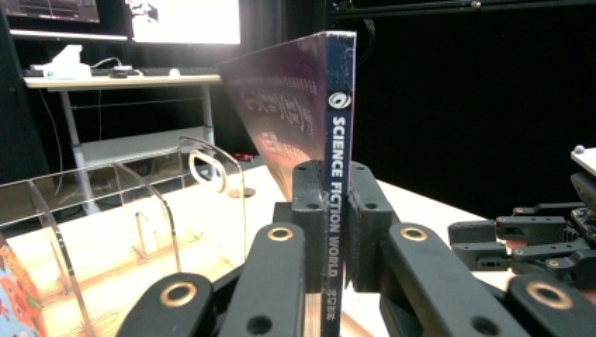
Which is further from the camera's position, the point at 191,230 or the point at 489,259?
the point at 191,230

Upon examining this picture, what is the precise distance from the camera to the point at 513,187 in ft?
3.851

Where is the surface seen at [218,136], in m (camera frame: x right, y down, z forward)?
(-0.637, -0.260, 2.458)

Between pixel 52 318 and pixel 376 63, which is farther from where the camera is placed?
pixel 376 63

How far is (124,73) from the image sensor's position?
1.337m

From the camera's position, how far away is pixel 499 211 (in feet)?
4.008

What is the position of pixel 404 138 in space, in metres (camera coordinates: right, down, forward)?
(0.517, -0.149, 1.476)

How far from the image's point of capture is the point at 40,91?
59.98 inches

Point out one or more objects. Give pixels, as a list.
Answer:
- magazine (338,141)

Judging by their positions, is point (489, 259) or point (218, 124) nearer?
point (489, 259)

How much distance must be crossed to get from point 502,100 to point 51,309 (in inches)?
54.11

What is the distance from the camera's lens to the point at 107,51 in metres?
1.644

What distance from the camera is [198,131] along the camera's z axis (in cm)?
203.8

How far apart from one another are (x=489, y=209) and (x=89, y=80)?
1719mm

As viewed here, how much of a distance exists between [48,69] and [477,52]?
168.4cm

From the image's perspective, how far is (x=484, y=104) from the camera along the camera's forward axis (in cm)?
118.6

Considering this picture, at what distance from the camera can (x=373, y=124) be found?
1591 mm

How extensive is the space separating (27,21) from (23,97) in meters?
0.381
